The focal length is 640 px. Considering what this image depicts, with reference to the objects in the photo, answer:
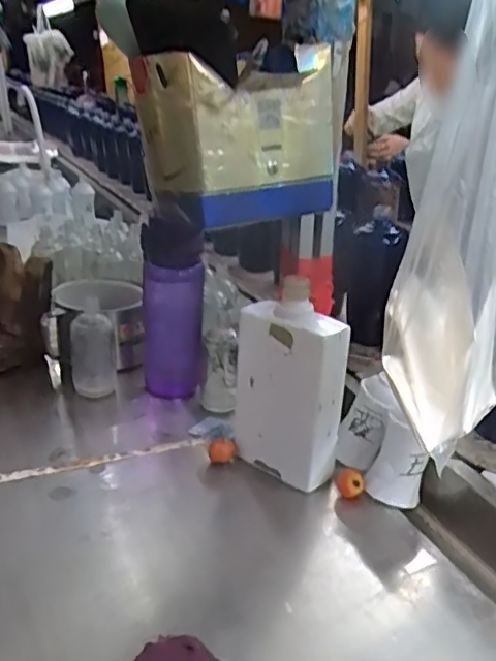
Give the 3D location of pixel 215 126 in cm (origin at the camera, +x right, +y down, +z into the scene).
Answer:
(-2.7, -16.7, 53.2)

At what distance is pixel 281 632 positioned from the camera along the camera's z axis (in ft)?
1.566

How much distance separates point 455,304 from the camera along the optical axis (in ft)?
1.407

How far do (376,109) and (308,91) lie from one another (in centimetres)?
191.5

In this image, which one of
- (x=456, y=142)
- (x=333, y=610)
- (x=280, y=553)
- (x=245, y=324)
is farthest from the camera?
(x=245, y=324)

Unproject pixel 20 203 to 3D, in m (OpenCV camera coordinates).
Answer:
(-0.571, -0.316, 1.625)

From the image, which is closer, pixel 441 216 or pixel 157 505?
pixel 441 216

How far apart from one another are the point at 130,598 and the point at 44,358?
19.02 inches

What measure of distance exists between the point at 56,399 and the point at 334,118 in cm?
47.0

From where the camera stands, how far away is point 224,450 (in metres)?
0.673

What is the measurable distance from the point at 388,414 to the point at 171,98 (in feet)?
1.214

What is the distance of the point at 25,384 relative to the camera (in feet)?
2.684

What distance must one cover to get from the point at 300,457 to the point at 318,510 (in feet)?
0.185

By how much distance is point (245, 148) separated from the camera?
1.740 feet

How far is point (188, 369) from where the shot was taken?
32.68 inches

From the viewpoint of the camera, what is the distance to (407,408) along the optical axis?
45.0cm

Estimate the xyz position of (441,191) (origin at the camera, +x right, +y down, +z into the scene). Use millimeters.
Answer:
(127, -91, 424)

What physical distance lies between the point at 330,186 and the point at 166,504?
1.115ft

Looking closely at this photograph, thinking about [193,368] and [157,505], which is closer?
[157,505]

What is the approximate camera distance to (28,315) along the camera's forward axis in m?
0.902

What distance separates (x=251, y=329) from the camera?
2.063ft

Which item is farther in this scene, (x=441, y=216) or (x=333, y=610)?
(x=333, y=610)

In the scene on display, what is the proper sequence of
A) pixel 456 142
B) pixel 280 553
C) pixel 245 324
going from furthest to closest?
pixel 245 324 → pixel 280 553 → pixel 456 142
